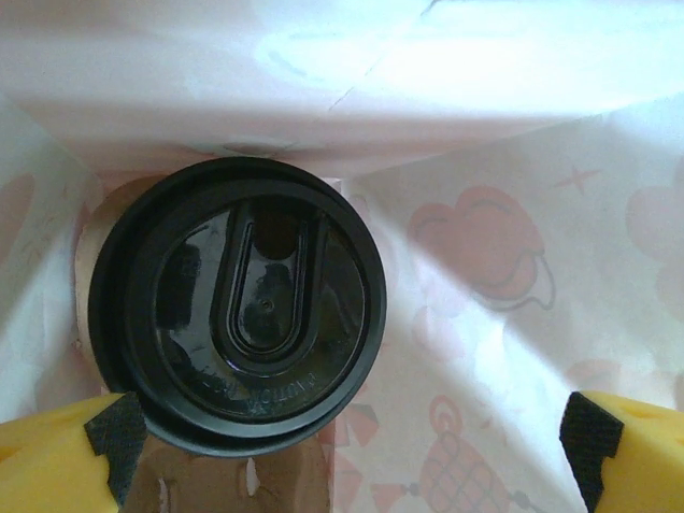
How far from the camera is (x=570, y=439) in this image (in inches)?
3.57

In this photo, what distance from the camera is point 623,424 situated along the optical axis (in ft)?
0.241

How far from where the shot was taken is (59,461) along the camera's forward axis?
69mm

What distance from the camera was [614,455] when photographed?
0.248ft

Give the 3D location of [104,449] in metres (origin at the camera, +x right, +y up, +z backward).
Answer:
(-0.046, -0.037, -0.081)

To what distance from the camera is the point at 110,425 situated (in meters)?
0.083

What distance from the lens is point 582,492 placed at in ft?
0.284

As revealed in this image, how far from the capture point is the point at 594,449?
0.268 feet

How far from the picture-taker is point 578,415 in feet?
0.285

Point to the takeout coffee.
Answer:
(240, 305)

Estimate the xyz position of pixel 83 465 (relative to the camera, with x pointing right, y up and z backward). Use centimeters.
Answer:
(-4.7, -3.8, -7.5)
